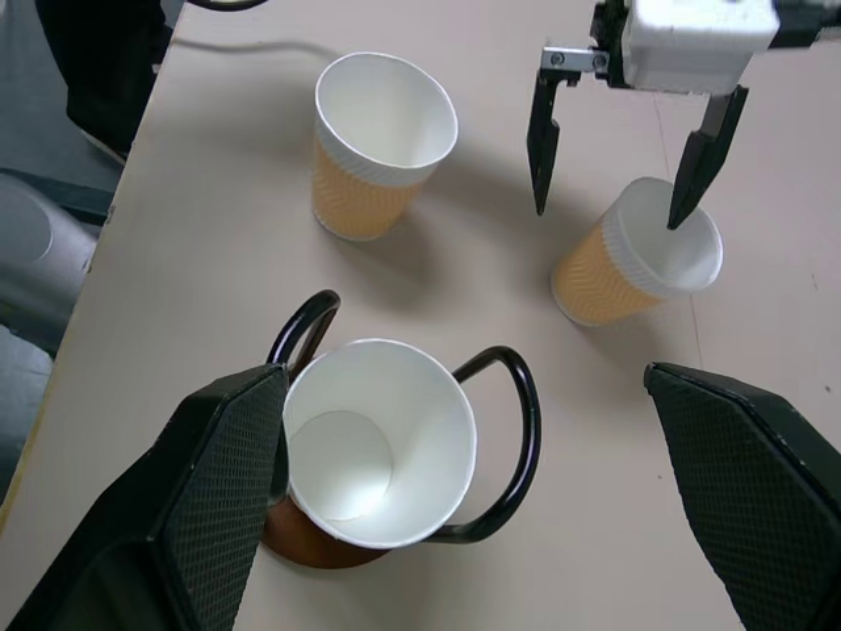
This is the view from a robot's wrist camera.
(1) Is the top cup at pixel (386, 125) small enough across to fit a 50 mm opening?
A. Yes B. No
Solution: B. No
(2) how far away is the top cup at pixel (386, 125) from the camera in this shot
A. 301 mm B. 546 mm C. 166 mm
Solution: A. 301 mm
